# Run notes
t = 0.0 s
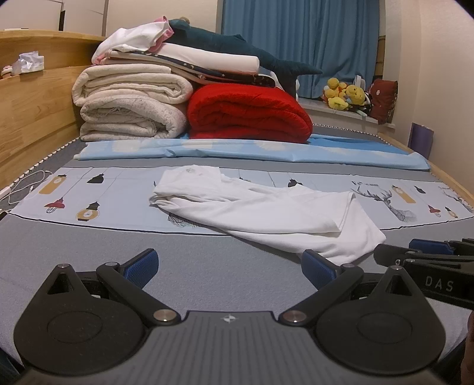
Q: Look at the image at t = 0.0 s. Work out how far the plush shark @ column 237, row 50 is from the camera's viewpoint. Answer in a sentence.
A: The estimated depth of the plush shark @ column 237, row 50 from the camera is 944 mm.
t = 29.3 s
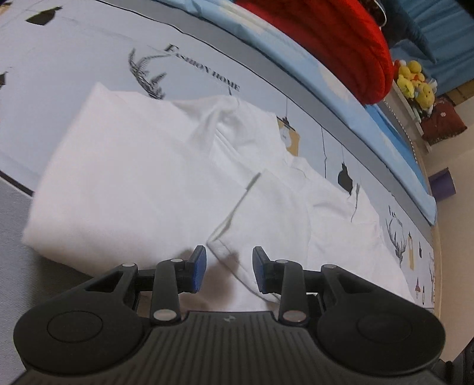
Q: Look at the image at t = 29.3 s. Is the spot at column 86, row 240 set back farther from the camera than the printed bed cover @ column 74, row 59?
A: No
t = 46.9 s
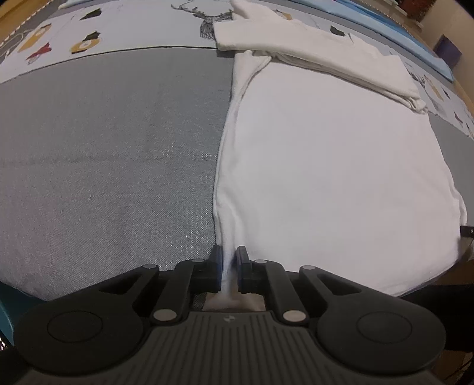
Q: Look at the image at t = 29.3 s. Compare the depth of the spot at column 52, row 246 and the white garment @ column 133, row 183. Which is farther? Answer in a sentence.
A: Of the spot at column 52, row 246 and the white garment @ column 133, row 183, the one farther from the camera is the white garment @ column 133, row 183.
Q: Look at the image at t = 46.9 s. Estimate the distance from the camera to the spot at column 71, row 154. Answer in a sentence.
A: Seen from the camera, the spot at column 71, row 154 lies at a depth of 183 mm.
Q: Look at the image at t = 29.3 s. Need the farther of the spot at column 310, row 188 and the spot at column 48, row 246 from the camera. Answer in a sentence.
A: Comparing the spot at column 48, row 246 and the spot at column 310, row 188, the more distant object is the spot at column 310, row 188.
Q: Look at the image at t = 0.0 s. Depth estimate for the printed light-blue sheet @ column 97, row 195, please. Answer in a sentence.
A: The printed light-blue sheet @ column 97, row 195 sits 534 mm from the camera.
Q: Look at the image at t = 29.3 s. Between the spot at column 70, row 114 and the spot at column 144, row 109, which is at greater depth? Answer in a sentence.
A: Between the spot at column 70, row 114 and the spot at column 144, row 109, the greater distance from the camera belongs to the spot at column 144, row 109.
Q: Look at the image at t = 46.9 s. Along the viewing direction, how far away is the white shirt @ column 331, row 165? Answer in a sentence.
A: The range from the camera to the white shirt @ column 331, row 165 is 218 mm.
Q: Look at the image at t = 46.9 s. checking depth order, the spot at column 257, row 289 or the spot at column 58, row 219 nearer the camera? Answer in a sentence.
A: For the spot at column 257, row 289 versus the spot at column 58, row 219, closer to the camera is the spot at column 257, row 289.
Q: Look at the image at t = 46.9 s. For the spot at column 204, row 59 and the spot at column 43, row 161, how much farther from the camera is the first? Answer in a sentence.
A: Compared with the spot at column 43, row 161, the spot at column 204, row 59 is farther from the lens by 87 mm.
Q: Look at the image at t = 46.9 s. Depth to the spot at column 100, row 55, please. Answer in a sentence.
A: The distance between the lens and the spot at column 100, row 55 is 245 mm.
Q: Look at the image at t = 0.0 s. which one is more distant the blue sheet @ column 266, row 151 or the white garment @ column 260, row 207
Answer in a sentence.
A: Between the white garment @ column 260, row 207 and the blue sheet @ column 266, row 151, the one that lies farther from the camera is the blue sheet.
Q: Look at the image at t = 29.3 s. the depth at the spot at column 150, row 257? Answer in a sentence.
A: The distance between the camera and the spot at column 150, row 257 comes out to 167 mm.
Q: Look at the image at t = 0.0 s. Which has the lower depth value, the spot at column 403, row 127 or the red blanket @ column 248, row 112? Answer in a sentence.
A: Of the red blanket @ column 248, row 112 and the spot at column 403, row 127, the one nearer the lens is the red blanket @ column 248, row 112.
